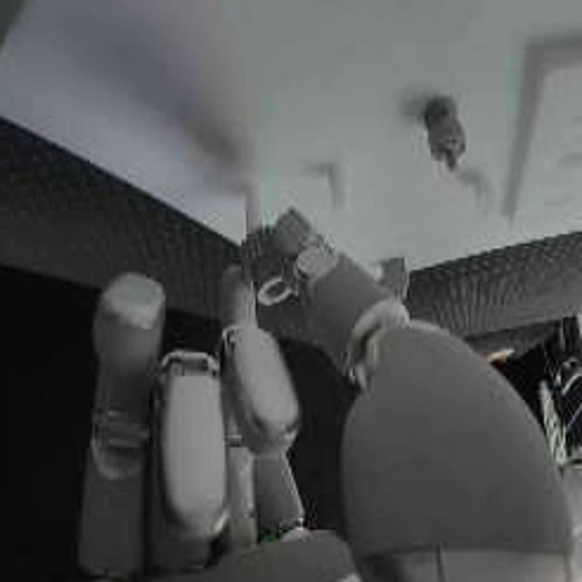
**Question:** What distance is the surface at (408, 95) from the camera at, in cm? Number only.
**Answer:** 10.4

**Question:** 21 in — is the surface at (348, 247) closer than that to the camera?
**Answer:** Yes

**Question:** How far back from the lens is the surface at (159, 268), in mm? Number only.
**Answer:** 226

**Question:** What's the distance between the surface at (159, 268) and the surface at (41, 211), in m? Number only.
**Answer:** 0.095

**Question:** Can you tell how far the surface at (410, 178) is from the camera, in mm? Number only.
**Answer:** 150

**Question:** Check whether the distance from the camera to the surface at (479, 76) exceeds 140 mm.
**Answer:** No

